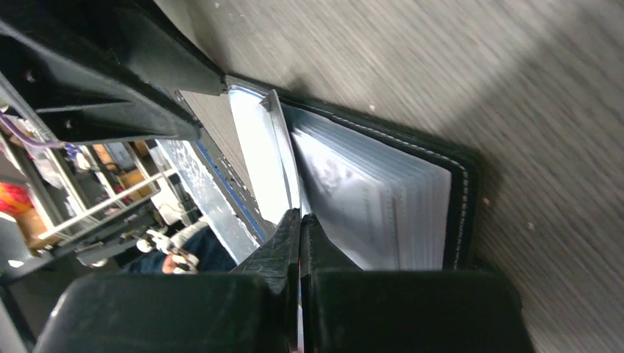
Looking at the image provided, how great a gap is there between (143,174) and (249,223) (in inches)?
145.12

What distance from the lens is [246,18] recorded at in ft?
0.458

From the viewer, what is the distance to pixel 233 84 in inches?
7.12

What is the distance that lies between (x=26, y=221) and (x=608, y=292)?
442.3 centimetres

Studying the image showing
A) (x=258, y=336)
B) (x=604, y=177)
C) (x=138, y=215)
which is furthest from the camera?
(x=138, y=215)

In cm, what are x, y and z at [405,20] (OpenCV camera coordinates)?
(2.4, -4.0, 7.8)

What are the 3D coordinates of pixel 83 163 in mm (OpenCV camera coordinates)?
(-2535, -190, 3555)

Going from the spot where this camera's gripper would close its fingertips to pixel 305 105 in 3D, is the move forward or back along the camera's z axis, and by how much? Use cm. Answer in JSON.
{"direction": "back", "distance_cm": 1.8}

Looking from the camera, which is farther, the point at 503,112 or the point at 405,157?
the point at 405,157

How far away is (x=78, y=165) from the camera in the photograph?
11.768ft

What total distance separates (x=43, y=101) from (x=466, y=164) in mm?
190

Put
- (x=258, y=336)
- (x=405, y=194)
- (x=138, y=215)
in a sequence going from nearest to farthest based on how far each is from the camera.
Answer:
(x=258, y=336)
(x=405, y=194)
(x=138, y=215)

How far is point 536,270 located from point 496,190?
0.026 metres

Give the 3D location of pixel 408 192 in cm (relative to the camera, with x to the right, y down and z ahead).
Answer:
(2.9, 0.3, 9.3)

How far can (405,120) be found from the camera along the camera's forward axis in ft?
0.316

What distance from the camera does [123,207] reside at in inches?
137.33

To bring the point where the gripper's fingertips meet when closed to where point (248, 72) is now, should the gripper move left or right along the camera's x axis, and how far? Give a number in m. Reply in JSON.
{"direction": "left", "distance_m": 0.028}

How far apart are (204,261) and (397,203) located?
1057mm

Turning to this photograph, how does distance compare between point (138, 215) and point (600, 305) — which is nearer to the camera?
point (600, 305)

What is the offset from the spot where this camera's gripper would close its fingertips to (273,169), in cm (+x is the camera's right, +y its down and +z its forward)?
(-1.5, -2.4, 1.3)

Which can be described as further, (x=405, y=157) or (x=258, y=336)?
(x=405, y=157)

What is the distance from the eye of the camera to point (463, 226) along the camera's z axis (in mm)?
91

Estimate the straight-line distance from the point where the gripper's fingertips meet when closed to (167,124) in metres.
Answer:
0.089

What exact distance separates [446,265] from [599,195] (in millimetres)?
46

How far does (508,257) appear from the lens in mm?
92

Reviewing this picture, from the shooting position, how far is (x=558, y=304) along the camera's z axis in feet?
0.282

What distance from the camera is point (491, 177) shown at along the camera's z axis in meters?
0.082
